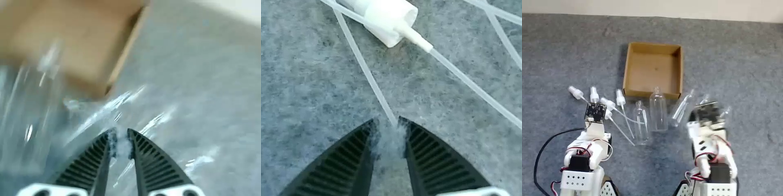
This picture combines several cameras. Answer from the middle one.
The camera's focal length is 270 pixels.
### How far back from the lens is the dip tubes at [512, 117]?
13.1 centimeters.

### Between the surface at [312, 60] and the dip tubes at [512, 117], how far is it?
10.4 centimeters.

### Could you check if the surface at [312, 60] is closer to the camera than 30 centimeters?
Yes.

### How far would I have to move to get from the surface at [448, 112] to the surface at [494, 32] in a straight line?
4.7 centimeters.

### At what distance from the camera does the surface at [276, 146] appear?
13.7 centimeters.

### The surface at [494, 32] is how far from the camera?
13.4 centimeters.

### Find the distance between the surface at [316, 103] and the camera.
13.8 centimeters.

